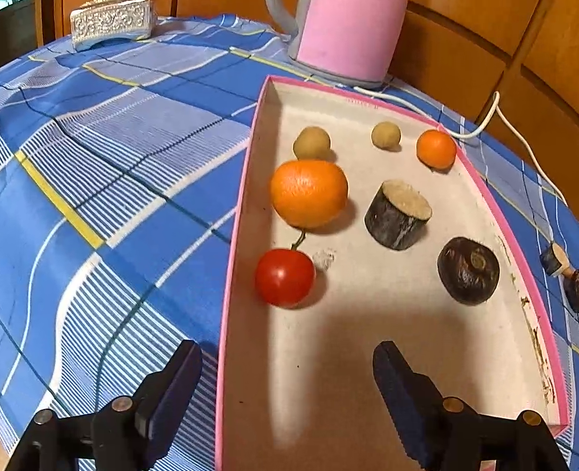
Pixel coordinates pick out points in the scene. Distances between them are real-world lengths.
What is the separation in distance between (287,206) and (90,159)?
15.3 cm

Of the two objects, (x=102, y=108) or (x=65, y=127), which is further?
(x=102, y=108)

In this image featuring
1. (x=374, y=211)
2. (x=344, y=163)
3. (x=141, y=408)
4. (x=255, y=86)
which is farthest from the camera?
(x=255, y=86)

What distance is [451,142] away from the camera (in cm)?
23.6

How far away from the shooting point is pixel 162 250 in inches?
5.44

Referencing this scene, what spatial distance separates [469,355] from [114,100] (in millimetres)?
367

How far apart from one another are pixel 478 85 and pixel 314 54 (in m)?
0.311

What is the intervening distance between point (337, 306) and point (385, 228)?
0.056m

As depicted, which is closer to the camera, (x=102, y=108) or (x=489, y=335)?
(x=489, y=335)

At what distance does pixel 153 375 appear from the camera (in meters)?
0.077

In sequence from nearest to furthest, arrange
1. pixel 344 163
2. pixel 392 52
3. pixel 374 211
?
1. pixel 374 211
2. pixel 344 163
3. pixel 392 52

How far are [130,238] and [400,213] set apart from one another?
0.476 feet

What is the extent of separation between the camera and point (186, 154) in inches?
7.69

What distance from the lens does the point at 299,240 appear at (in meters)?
0.159

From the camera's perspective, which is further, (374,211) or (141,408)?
(374,211)

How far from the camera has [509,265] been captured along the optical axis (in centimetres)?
16.8

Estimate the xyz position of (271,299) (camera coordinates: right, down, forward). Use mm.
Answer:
(-7, 27, 121)

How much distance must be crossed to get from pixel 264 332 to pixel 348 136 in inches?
7.73

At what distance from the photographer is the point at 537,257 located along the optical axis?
0.236 meters

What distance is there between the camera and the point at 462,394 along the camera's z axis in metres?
0.118

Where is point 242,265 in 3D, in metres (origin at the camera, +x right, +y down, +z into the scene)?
(-0.020, 0.013, 0.127)

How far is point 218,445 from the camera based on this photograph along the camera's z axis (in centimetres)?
6.6

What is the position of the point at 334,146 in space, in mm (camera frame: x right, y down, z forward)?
(37, -74, 235)
